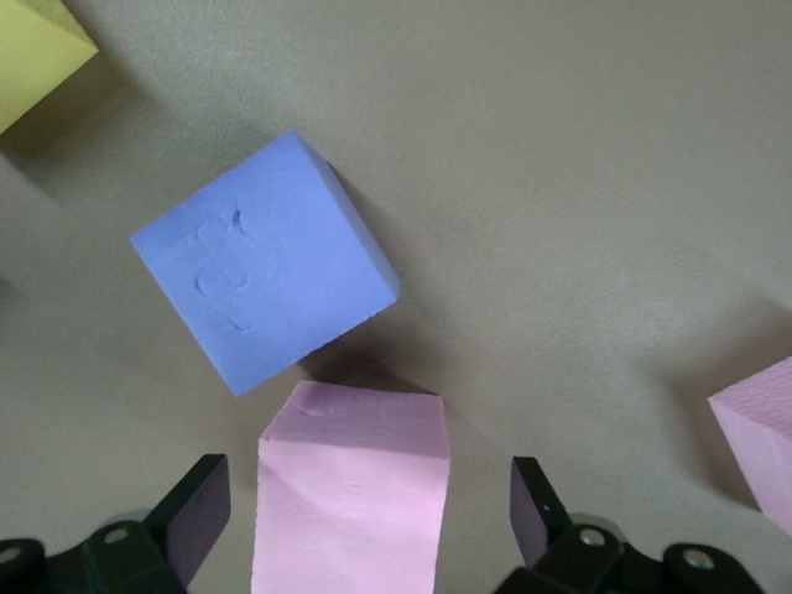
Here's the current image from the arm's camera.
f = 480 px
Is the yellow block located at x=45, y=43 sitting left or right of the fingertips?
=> Left.
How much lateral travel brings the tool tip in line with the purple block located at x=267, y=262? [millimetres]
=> Left 29 mm.
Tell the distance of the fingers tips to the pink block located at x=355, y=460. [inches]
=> ~0.8 in.
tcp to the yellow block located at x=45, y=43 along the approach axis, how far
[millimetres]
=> ~25 mm.
